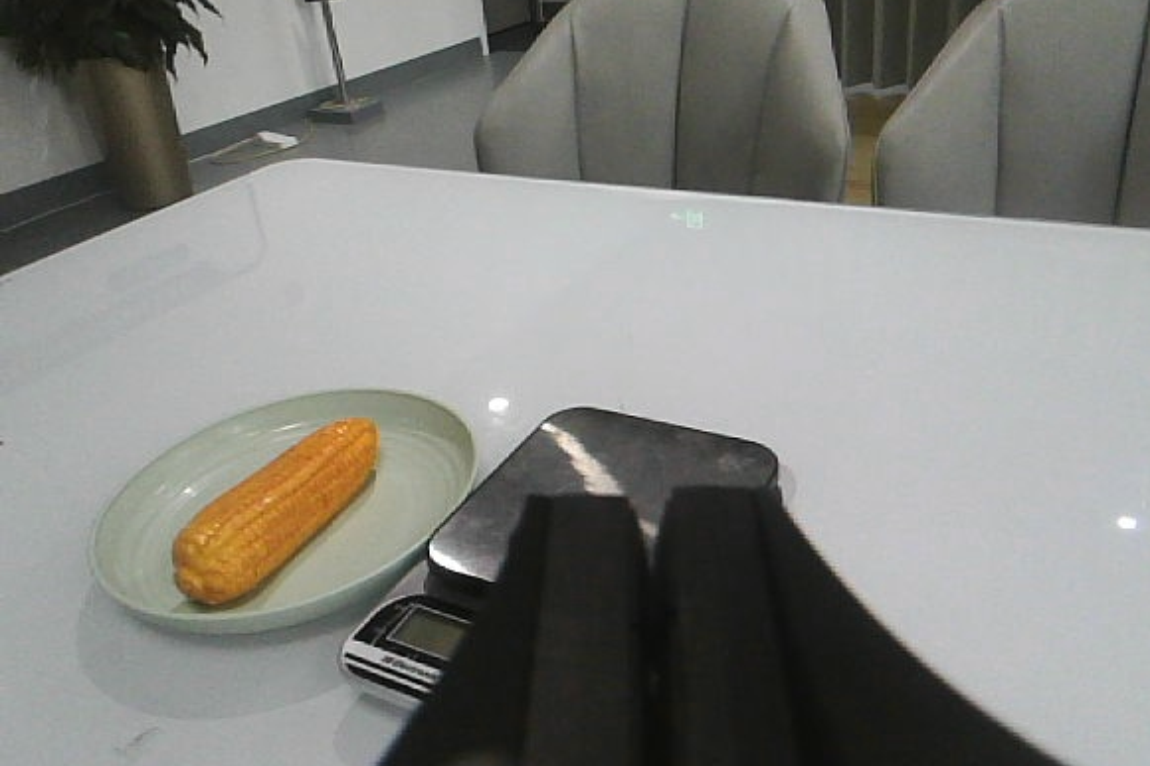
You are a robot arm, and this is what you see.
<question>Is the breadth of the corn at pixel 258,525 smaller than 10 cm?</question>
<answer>Yes.</answer>
